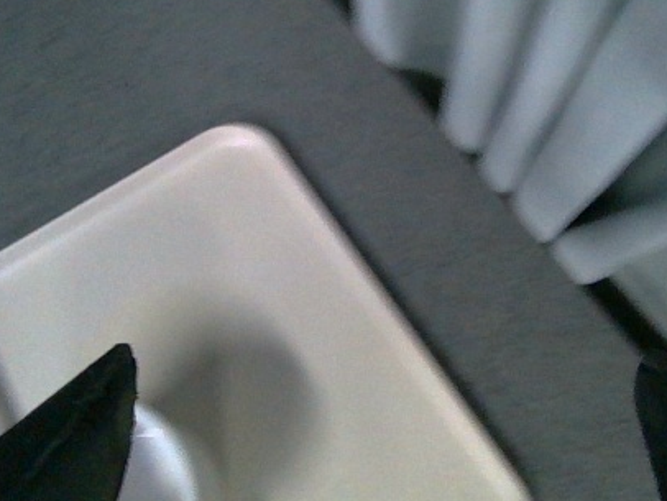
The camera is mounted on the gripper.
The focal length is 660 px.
Euclidean distance the surface at column 462, row 109 to the surface at column 516, row 408 (cm) = 17.1
dist the surface at column 260, row 230 to the surface at column 344, row 255 (cm) = 5.5
lens-to-surface at column 10, row 110 distance (cm) = 43.8
dist the surface at column 17, row 166 to the surface at column 216, row 327 (cm) = 17.4
depth reading for the surface at column 462, row 109 (cm) = 36.8
the surface at column 260, row 230 distance from lens (cm) = 40.8
range to the surface at column 17, row 166 (cm) = 42.3
the surface at column 216, row 327 distance from lens (cm) = 38.5
